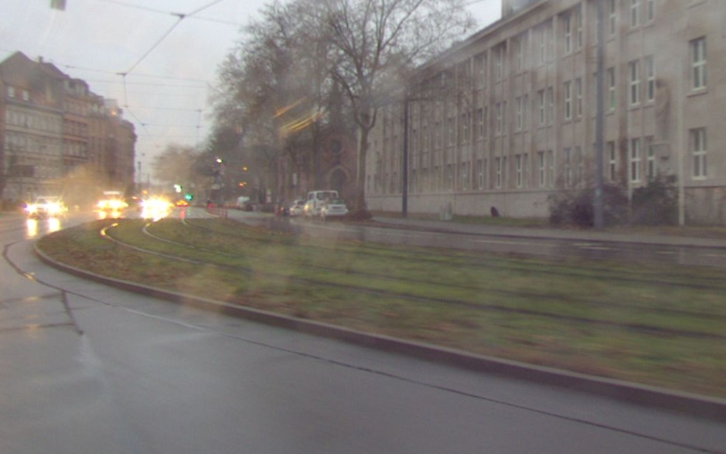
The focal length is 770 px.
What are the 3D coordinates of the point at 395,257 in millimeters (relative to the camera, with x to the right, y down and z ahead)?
(810, 688, 18337)

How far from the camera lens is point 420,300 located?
10.3 metres

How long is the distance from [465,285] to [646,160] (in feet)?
77.5

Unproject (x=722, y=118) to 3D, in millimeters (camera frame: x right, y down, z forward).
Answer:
(13466, -3911, 27110)

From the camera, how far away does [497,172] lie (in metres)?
50.3

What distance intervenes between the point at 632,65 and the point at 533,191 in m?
11.1

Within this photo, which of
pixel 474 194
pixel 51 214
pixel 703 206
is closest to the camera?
pixel 703 206

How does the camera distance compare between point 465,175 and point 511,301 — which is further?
point 465,175

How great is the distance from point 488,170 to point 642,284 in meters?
39.4

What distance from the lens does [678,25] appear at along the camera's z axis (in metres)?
29.7

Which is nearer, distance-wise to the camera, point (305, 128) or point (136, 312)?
point (136, 312)

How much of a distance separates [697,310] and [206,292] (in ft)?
22.4

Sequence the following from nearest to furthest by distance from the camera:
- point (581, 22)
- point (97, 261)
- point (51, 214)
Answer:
point (97, 261), point (581, 22), point (51, 214)

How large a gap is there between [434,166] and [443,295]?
2084 inches

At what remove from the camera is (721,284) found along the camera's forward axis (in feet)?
38.9

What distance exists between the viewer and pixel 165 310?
10629mm

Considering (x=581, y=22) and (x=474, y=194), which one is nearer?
(x=581, y=22)

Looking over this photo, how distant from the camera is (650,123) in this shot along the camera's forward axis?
3233cm

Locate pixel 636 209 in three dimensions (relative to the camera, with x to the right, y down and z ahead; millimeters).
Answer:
(10240, -568, 27743)

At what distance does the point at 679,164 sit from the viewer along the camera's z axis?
29.9m

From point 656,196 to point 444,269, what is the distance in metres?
15.9

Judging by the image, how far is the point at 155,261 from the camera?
17982mm

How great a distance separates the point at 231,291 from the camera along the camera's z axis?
11778 mm
